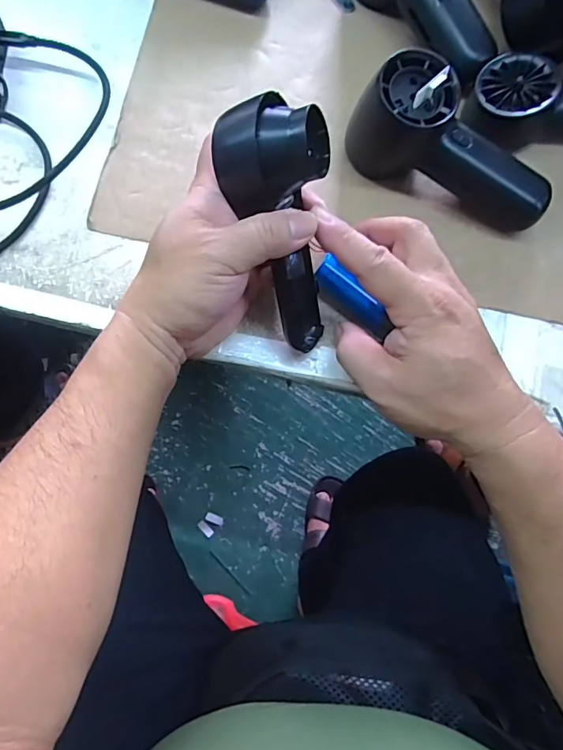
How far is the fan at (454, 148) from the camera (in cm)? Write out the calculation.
Edge pixels: (386, 60), (529, 228)
Actual span ~ 15.6 cm
Apparent span = sqrt((529 - 386)**2 + (228 - 60)**2) = 221 px
Focal length ~ 480 px
Depth = focal length * actual span / apparent span = 480 * 15.6 / 221 = 33.9 cm
